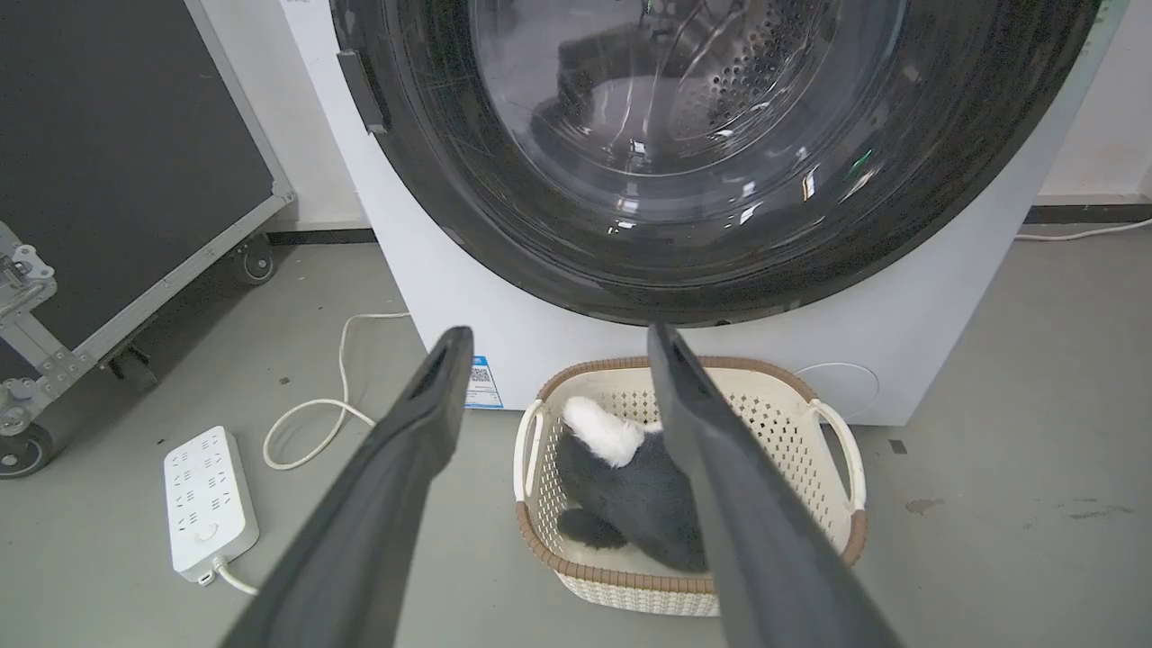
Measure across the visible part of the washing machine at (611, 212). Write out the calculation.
Physical size ≈ 59.4 cm
Edges: (364, 212), (1025, 212)
Size in the image = 1025 - 364 = 661 px
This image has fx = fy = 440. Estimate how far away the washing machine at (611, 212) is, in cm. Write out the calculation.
Depth = focal length · physical size / size in the image = 440 · 59.4 / 661 = 39.5 cm
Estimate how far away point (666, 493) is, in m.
0.422
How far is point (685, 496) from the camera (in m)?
0.416
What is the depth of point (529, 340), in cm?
53.1
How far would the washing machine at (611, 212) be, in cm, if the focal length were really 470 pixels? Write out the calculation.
Depth = focal length · physical size / size in the image = 470 · 59.4 / 661 = 42.2 cm
